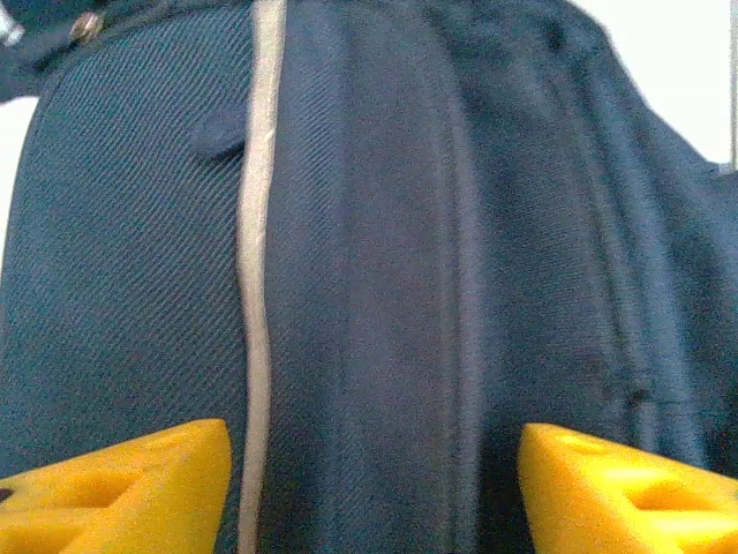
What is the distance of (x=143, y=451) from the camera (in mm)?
75

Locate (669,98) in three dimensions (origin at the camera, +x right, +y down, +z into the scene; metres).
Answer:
(0.114, -0.068, 0.170)

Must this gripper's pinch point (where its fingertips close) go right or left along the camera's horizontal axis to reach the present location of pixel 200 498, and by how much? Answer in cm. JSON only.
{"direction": "left", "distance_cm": 3.0}

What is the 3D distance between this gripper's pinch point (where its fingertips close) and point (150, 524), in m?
0.045

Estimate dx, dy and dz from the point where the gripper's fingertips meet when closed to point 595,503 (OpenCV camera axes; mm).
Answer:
(31, -3, -30)

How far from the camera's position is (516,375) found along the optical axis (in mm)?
117

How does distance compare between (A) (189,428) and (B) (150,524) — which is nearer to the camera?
(B) (150,524)

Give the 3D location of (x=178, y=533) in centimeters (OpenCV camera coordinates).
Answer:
(-2.9, 3.8, 6.8)

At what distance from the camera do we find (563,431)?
8.6 cm

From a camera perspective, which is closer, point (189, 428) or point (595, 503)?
point (595, 503)

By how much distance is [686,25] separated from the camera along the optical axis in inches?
6.80

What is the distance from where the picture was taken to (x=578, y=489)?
2.70 inches

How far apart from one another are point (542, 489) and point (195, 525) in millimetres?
60

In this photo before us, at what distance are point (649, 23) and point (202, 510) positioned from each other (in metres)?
0.221

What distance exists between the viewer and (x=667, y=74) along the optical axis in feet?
0.563

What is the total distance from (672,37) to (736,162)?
2.16 inches

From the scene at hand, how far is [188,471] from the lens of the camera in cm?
7.3

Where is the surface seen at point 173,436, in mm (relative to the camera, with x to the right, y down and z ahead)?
(-35, 28, 81)

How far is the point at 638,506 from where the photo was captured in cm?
7.3

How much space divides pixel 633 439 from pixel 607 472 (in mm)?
44

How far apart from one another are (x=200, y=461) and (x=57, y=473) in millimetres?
21

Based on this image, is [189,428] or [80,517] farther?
[189,428]

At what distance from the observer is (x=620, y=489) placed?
7.0cm
